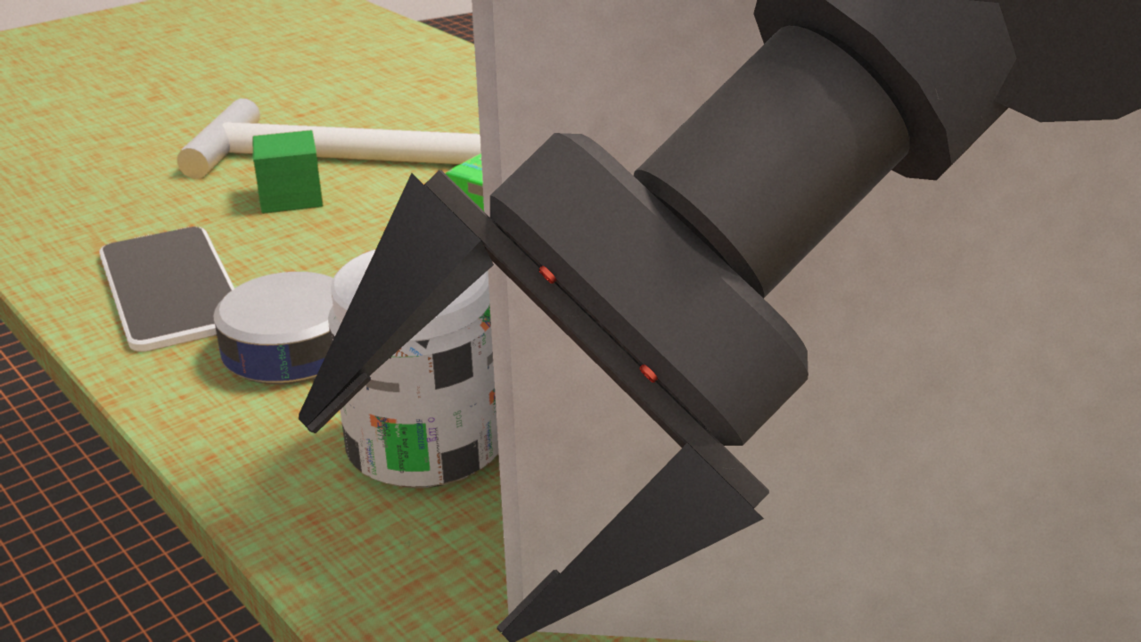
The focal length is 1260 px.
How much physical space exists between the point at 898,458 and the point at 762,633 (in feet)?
0.361

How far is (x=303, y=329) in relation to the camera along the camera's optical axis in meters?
0.740

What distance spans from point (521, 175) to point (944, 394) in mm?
246

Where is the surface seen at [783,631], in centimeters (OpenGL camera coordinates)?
(9.4, -13.7, -55.9)

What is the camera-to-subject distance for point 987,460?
0.502 meters

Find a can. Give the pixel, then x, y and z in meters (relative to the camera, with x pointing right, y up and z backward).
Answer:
(275, 327), at (-0.173, -0.004, -0.743)

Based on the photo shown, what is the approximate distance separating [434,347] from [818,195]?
1.135ft

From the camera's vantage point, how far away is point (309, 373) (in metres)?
0.751

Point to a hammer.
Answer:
(327, 141)

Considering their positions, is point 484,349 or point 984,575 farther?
point 484,349

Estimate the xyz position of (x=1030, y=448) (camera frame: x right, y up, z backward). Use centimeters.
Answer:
(18.1, -5.0, -49.7)

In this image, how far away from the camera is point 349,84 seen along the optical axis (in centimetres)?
120.1

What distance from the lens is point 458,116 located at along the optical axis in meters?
1.124

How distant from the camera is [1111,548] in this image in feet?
1.700

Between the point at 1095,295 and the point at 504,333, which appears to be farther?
the point at 504,333

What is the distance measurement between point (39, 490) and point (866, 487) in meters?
1.553

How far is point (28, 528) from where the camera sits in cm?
171.7

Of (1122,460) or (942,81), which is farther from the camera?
(1122,460)

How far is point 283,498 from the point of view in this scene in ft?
2.166
